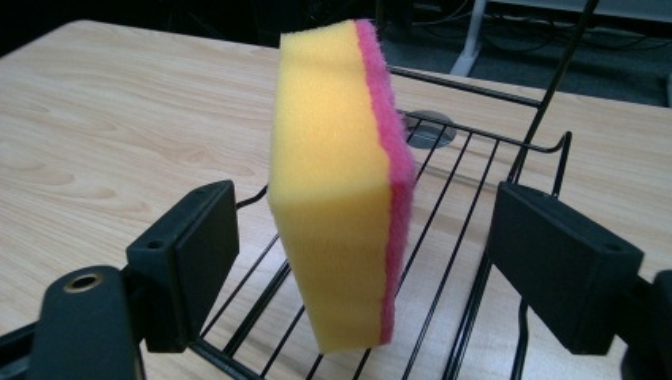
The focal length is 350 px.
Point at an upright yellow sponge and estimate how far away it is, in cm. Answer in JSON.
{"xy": [341, 182], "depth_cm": 6.7}
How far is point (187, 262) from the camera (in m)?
0.070
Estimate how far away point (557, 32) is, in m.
1.531
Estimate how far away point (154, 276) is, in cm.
6.6
